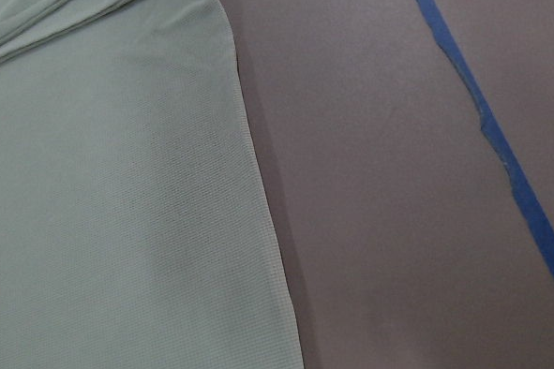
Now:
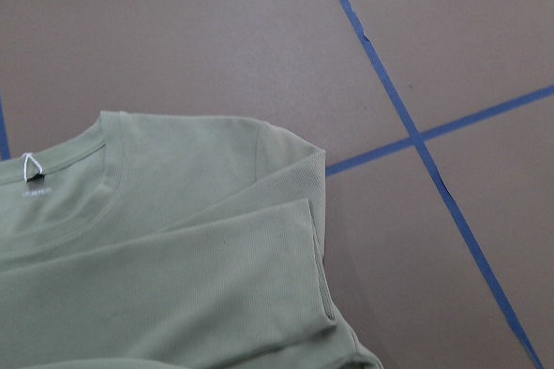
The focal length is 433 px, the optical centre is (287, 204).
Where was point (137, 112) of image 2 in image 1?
out of view
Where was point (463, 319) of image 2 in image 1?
[373, 43]
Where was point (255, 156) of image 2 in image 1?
out of view
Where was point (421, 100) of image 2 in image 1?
out of view
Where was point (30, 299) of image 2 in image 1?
out of view
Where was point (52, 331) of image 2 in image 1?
out of view
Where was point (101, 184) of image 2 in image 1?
out of view
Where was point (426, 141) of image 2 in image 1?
out of view
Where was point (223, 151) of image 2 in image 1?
out of view
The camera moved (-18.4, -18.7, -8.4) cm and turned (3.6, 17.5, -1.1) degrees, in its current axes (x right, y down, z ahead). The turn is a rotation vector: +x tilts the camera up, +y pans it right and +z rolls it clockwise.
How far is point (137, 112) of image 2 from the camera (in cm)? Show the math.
Same point in image 1: out of view, so can't triangulate
Depth by eye: about 45.5 cm
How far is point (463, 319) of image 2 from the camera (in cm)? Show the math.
Same point in image 1: (373, 43)
Lens distortion: small
With the camera's turn undone = (373, 43) rotated by (-3.6, -17.5, 1.1) degrees = (242, 76)
Disparity in y = 76 - 319 = -243 px
Pixels from centre = 76 - 204 = -128 px
Depth = (focal length * move down - pixels from centre * move ahead) / disparity = (433 * (-18.7) - (-128) * (-8.4)) / (-243) = (-8097.1 - 1075.2) / (-243) = -9172.3 / (-243) = 37.7 cm
